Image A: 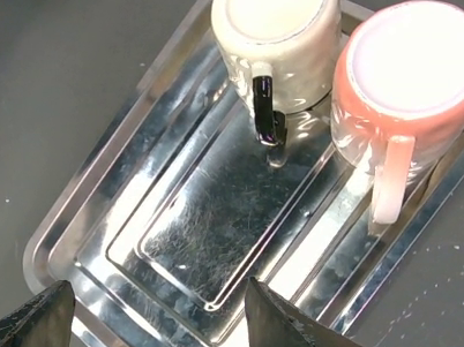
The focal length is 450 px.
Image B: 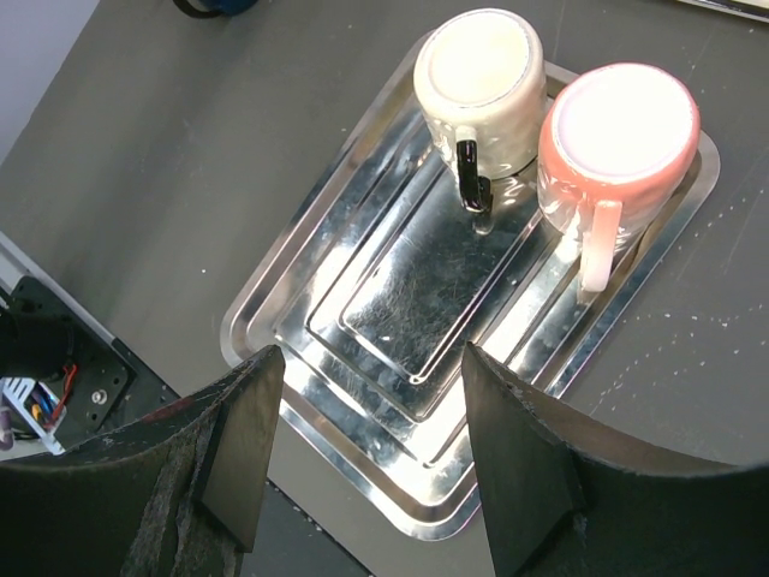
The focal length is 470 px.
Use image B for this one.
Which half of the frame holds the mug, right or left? right
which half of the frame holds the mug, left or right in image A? right
